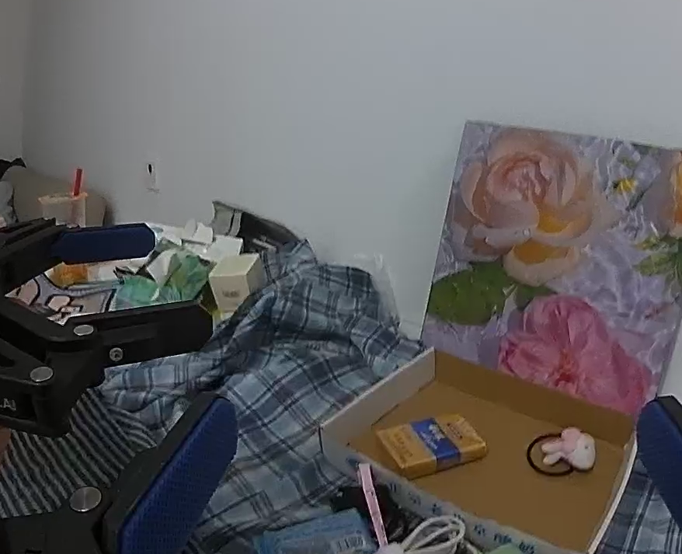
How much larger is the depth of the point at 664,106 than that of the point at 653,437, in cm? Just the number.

31.3

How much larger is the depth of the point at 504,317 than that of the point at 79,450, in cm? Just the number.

18.4

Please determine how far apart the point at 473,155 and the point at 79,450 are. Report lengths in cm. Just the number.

52.8

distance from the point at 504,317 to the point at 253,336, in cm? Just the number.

29.7

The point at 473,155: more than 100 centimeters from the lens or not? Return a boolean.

False

